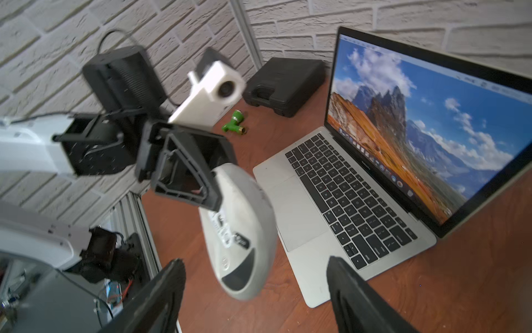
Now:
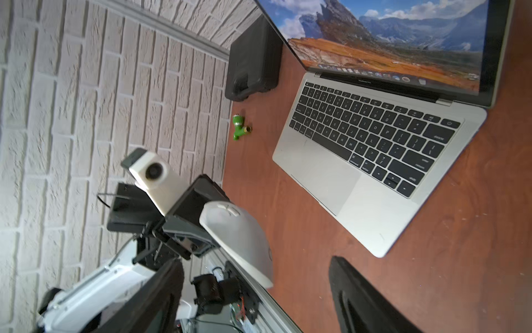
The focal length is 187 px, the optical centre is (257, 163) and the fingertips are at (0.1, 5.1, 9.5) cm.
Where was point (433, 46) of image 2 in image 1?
[440, 175]
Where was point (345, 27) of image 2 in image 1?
[390, 118]
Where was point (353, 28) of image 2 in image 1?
[396, 123]
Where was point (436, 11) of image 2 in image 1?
[463, 154]
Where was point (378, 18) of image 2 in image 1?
[421, 130]
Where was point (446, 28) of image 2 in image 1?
[459, 169]
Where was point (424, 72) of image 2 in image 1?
[418, 187]
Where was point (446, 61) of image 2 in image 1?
[439, 190]
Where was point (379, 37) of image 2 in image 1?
[409, 143]
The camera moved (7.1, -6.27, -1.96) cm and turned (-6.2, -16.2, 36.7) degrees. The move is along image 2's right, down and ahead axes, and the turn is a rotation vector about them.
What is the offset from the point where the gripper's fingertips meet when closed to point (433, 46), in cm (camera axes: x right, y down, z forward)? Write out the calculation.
Match in image 1: (440, 175)
Lens distortion: small
Without the rotation = (440, 175) rotated by (6.2, 16.2, -36.7) degrees = (540, -31)
Parallax in x = 540 − 433 = 107 px
Pixels from centre = 540 − 257 = 283 px
Depth = (focal length × move right − pixels from centre × move ahead) ÷ parallax = (187 × 7.1 − 283 × (-1.96)) ÷ 107 = (1327.7 − (-554.68)) ÷ 107 = 1882.38 ÷ 107 = 17.6 cm
Right of the camera ≈ 16.8 cm
Down from the camera ≈ -10.3 cm
Offset = (right, down, depth) − fingertips = (16.8, -10.3, 17.6) − (0.1, 5.1, 9.5) = (16.7, -15.4, 8.1) cm
Between the fingers? no
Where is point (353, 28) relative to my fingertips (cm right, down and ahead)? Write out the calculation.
Match in image 1: (396, 123)
Lens distortion: small
Without the rotation = (396, 123) rotated by (6.2, 16.2, -36.7) degrees = (426, -36)
Parallax in x = 426 − 353 = 73 px
Pixels from centre = 426 − 257 = 169 px
Depth = (focal length × move right − pixels from centre × move ahead) ÷ parallax = (187 × 7.1 − 169 × (-1.96)) ÷ 73 = (1327.7 − (-331.24)) ÷ 73 = 1658.94 ÷ 73 = 22.7 cm
Right of the camera ≈ 11.8 cm
Down from the camera ≈ -15.4 cm
Offset = (right, down, depth) − fingertips = (11.8, -15.4, 22.7) − (0.1, 5.1, 9.5) = (11.7, -20.5, 13.2) cm
Between the fingers? no
